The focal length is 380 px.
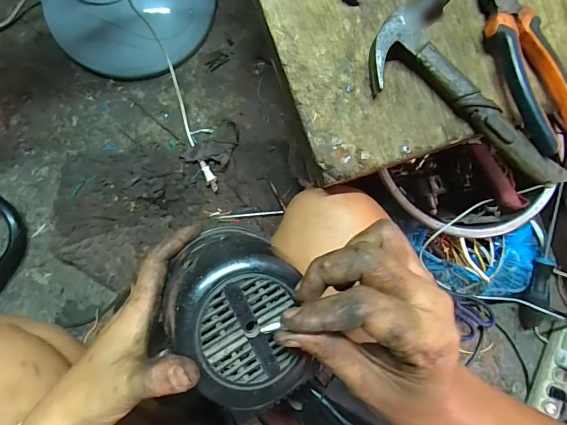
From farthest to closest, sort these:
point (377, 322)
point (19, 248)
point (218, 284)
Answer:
point (19, 248) → point (218, 284) → point (377, 322)

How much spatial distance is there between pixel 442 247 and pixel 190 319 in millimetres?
500

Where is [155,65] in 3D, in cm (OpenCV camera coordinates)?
(-22.4, -25.8, 63.7)

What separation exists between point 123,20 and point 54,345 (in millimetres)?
523

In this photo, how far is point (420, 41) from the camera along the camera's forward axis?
0.319 meters

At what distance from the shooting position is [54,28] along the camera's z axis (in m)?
0.623

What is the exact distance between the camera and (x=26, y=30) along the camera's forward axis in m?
0.633

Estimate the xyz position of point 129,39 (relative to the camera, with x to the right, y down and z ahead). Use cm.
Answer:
(-26.4, -29.8, 62.2)

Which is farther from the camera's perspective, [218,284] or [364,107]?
[364,107]

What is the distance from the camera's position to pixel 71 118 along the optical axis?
2.101ft

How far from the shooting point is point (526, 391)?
0.659 metres

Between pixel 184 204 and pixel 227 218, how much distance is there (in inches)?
3.13

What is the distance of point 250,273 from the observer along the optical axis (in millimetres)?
231

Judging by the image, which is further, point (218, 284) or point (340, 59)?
point (340, 59)

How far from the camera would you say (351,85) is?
33.6cm

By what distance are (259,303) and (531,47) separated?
0.329 m

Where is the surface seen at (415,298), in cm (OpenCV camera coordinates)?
(6.7, 4.3, 19.4)

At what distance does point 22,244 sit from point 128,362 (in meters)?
0.522

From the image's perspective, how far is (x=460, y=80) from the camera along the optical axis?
323 mm

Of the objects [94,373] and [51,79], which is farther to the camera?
[51,79]

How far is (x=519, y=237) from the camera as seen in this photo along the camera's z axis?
617 millimetres

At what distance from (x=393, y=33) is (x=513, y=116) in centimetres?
13.6

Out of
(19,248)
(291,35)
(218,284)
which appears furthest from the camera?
(19,248)
